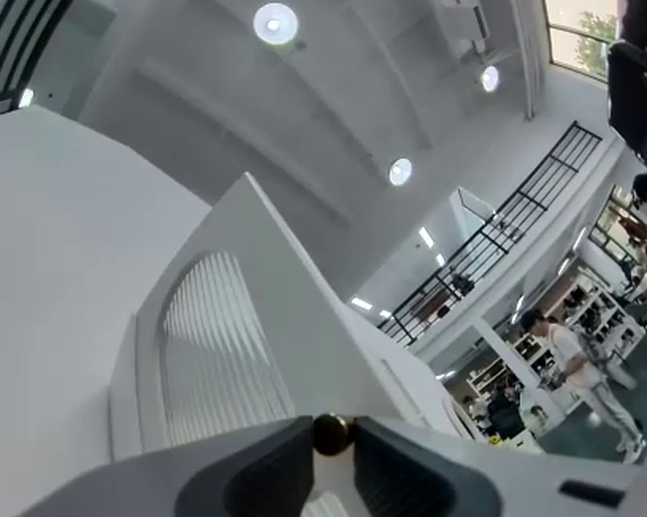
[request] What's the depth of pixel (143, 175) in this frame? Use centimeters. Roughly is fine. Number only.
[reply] 140
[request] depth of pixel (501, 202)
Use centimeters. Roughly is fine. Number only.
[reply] 470
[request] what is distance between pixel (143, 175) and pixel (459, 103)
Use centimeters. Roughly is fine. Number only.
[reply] 594
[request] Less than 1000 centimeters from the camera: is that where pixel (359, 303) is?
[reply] Yes.
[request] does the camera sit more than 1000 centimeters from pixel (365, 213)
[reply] No.
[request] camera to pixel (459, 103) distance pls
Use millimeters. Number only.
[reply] 4540
